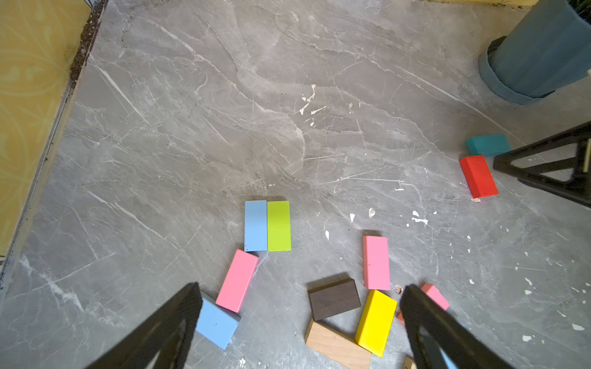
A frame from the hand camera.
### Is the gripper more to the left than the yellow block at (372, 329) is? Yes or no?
Yes

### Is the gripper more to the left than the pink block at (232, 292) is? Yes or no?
No

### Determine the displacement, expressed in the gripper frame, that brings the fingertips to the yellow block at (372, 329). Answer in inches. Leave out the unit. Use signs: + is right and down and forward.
3.5, 6.7, 3.1

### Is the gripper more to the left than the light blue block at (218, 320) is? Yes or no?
No

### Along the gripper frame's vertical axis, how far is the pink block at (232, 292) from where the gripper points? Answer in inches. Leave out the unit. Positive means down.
5.3

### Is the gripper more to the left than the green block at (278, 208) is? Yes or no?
No

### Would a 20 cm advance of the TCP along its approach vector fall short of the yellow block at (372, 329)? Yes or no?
No

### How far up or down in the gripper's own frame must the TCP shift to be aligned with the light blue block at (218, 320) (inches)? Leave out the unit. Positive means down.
6.0

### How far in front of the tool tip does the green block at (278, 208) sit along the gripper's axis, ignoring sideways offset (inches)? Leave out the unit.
6.6

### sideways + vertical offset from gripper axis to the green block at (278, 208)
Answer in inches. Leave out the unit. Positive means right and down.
-1.0, 2.7

